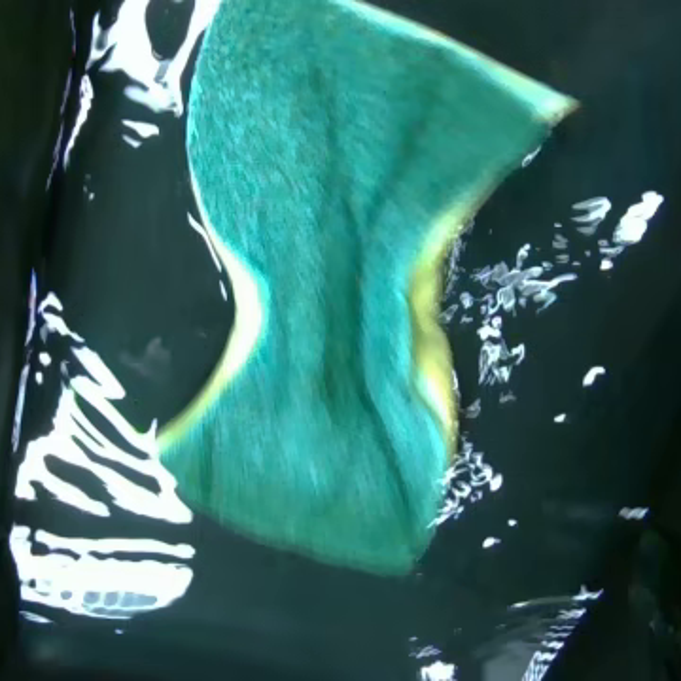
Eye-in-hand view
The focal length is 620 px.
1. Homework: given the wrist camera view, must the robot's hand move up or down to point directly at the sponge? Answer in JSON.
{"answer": "up"}
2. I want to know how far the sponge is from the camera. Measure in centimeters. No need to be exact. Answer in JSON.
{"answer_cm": 11}
